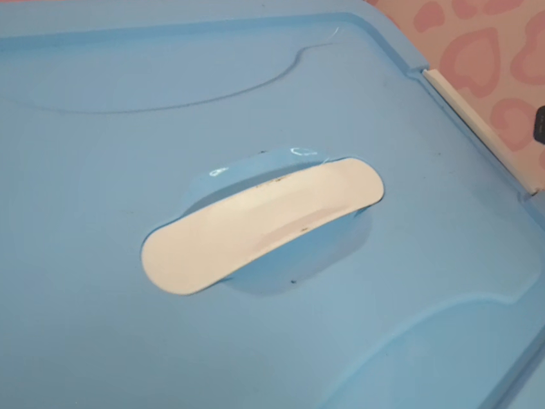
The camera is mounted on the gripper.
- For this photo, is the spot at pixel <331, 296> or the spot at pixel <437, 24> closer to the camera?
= spot at pixel <331, 296>
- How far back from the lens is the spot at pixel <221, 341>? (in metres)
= 0.126
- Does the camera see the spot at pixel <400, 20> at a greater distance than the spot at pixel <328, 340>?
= Yes
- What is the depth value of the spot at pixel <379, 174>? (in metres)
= 0.202
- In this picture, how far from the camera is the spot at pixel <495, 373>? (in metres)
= 0.158
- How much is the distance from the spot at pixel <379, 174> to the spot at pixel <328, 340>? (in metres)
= 0.088
